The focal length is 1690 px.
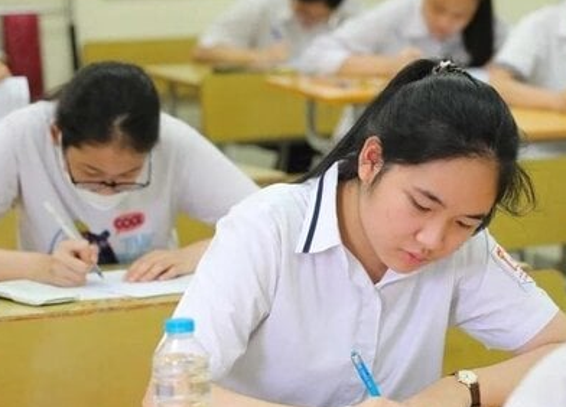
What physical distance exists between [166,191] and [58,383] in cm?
72

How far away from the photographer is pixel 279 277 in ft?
7.60

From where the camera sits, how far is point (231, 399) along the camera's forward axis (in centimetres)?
216

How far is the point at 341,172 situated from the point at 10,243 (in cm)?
166

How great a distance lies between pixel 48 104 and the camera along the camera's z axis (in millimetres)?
3427

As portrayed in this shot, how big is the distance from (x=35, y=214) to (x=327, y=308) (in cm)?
125

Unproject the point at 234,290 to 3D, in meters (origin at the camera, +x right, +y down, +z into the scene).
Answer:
(-0.06, 0.12, 2.26)

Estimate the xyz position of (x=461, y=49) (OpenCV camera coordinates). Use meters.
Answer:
(0.65, -0.56, 6.12)

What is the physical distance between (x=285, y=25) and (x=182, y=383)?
17.9 ft

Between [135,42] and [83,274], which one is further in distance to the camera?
[135,42]

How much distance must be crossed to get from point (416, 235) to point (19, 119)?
1.43 m

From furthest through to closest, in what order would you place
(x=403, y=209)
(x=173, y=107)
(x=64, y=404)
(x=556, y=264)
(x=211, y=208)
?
(x=173, y=107), (x=556, y=264), (x=211, y=208), (x=64, y=404), (x=403, y=209)

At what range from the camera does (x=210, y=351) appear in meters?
2.21

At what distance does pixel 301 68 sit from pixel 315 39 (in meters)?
0.29

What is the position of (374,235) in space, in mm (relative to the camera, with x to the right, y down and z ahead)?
(122, 43, 2250)

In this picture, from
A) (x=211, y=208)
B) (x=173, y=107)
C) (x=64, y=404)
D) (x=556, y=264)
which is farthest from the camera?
(x=173, y=107)

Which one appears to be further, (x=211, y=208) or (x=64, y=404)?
(x=211, y=208)

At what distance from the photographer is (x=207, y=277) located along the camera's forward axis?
2.27m

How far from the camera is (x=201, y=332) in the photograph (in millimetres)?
2213

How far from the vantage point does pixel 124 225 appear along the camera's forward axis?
11.3 feet

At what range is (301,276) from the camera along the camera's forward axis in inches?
91.7

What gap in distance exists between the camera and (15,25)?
7.53 meters

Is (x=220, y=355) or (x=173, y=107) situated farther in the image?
(x=173, y=107)
